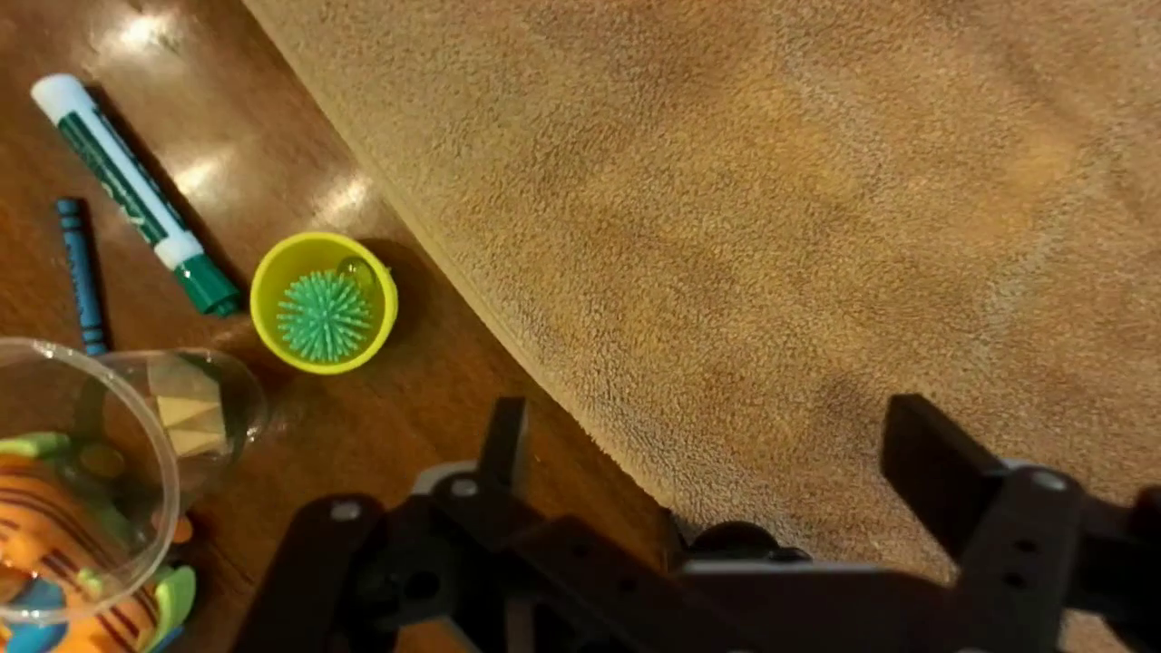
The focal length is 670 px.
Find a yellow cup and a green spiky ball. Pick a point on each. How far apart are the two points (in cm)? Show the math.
Yellow cup: at (312, 252), depth ~ 27.4 cm
Green spiky ball: at (324, 318), depth ~ 27.4 cm
Gap across the image ~ 2.8 cm
Depth gap = 27.4 - 27.4 = 0.0 cm
Straight-line distance = sqrt(gap across the image**2 + depth gap**2) = sqrt(2.8**2 + 0.0**2) = 2.8 cm
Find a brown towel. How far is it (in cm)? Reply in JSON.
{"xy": [780, 209], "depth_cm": 29.2}
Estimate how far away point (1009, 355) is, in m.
0.299
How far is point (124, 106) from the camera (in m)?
0.294
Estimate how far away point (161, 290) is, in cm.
30.5
